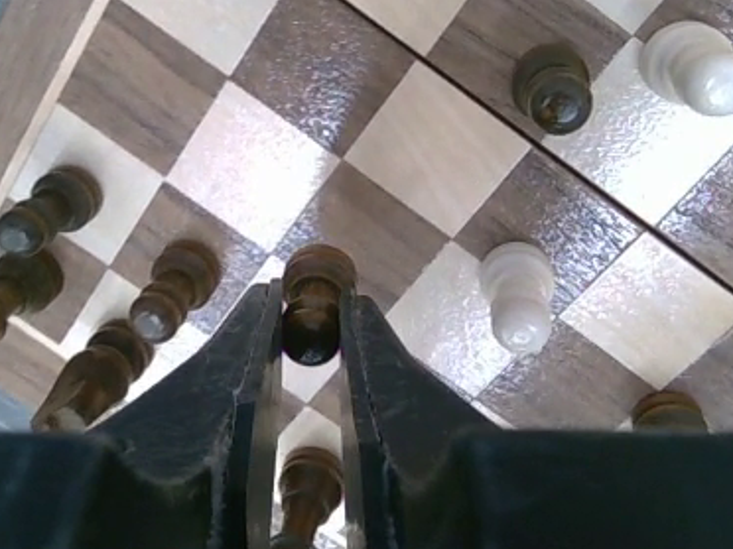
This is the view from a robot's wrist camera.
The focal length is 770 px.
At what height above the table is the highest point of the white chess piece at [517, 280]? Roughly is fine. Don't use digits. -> fifty-three millimetres
